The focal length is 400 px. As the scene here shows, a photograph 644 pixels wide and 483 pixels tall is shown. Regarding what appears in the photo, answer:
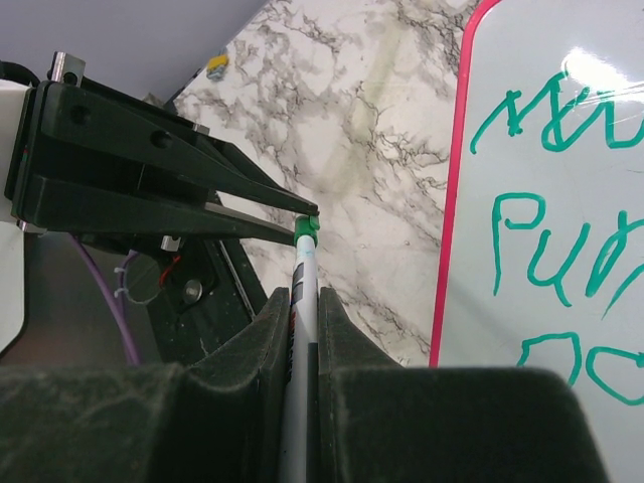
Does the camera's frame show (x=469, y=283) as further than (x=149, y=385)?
Yes

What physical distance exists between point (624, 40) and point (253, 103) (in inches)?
16.92

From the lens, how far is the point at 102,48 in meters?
0.57

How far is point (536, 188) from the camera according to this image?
0.676 feet

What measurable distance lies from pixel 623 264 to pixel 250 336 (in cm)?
19.1

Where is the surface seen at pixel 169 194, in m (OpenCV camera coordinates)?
(-0.080, -0.025, 0.204)

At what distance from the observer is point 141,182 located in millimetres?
195

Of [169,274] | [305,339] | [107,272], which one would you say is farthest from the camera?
[107,272]

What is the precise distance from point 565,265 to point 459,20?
1.024ft

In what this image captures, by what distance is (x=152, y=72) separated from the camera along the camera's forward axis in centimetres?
62.6

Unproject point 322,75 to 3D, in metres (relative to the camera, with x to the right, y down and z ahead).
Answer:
(-0.003, -0.202, 0.476)

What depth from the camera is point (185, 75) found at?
653mm

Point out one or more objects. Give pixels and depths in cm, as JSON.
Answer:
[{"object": "marker", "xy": [304, 277], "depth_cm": 14.8}]

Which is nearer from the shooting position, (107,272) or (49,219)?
(49,219)

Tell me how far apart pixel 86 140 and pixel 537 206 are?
219mm

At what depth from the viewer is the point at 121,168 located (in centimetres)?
18.6

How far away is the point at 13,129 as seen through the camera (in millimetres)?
166

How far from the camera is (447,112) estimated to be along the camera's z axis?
1.247ft
